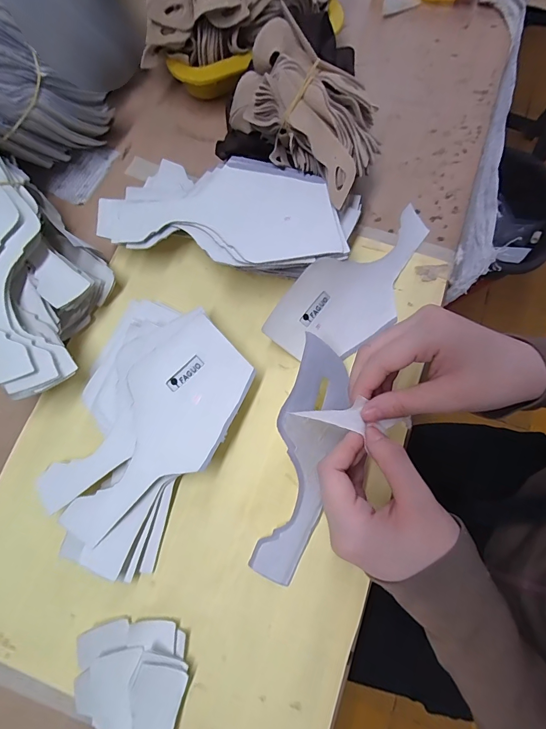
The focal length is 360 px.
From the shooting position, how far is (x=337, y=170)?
0.309 meters

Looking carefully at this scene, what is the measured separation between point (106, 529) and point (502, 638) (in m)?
0.268

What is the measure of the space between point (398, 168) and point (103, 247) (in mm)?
312

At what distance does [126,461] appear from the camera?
0.289 meters

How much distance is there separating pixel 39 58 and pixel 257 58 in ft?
0.599

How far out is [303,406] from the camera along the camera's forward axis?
0.874 feet

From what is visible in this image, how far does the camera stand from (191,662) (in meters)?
0.273

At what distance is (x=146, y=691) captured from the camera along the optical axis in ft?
0.834

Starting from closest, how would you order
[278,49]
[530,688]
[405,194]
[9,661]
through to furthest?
[530,688]
[9,661]
[278,49]
[405,194]

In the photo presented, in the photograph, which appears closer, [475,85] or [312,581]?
[312,581]

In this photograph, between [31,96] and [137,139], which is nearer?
[31,96]

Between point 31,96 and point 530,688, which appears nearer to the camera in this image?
point 530,688

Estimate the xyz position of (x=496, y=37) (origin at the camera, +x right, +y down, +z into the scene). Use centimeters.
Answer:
(26.1, -38.0, 42.2)

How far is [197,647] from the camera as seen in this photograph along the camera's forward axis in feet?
0.910

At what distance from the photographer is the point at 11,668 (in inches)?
10.76

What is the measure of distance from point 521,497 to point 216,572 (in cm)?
29.9

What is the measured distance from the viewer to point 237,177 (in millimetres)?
322

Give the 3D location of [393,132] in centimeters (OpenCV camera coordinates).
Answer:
(12.9, -24.9, 38.9)

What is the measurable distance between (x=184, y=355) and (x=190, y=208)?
0.134 meters

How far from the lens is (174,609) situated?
283mm

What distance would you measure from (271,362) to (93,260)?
191 millimetres

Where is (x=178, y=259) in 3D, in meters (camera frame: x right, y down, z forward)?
(-0.092, -0.102, 0.351)

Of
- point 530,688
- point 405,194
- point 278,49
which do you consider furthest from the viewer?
point 405,194
